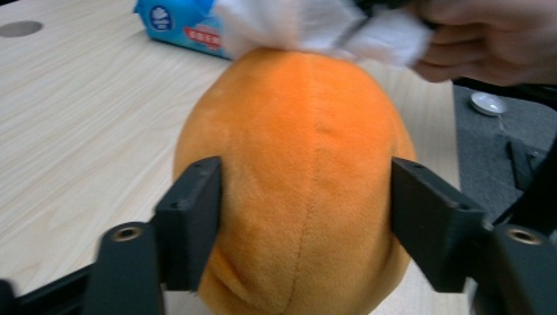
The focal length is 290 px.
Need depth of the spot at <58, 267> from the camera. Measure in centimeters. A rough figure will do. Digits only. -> 16
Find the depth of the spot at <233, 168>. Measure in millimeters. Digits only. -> 88
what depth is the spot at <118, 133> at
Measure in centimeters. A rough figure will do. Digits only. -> 24
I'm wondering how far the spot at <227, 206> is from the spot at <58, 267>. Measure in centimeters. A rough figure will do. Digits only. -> 14
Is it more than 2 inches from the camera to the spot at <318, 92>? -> Yes.
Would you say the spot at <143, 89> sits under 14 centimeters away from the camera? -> No.
